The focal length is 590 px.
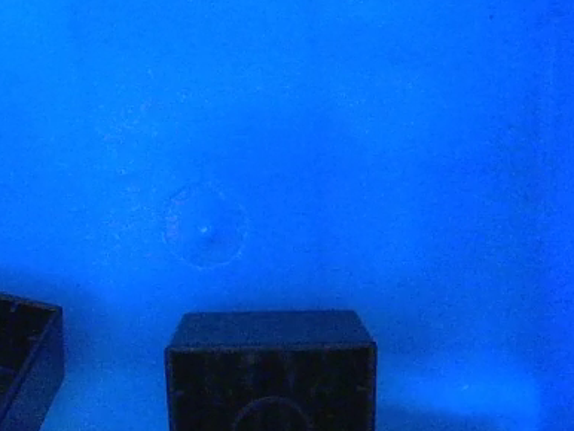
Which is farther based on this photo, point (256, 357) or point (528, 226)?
point (528, 226)

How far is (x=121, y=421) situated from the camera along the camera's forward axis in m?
0.110

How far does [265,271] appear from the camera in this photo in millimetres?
108

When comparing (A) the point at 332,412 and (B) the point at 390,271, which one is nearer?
(A) the point at 332,412

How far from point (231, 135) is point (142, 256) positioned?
2.7 cm

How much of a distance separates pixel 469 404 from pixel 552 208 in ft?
0.130

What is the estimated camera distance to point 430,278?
108mm

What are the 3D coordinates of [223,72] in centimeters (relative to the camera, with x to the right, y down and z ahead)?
(-1.1, -2.5, 10.3)

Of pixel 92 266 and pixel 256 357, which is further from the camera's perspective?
pixel 92 266

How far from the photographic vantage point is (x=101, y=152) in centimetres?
10.4

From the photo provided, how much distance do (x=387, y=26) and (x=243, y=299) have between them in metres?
0.055

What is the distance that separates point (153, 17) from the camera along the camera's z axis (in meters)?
0.102

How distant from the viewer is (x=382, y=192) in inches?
4.18

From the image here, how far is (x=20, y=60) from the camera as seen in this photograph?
0.102 meters

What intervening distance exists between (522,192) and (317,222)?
3.7 centimetres

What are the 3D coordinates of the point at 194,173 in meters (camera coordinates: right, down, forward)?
(-0.017, -0.007, 0.105)

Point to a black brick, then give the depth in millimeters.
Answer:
(272, 407), 87 millimeters

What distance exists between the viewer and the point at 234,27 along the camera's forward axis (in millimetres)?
102
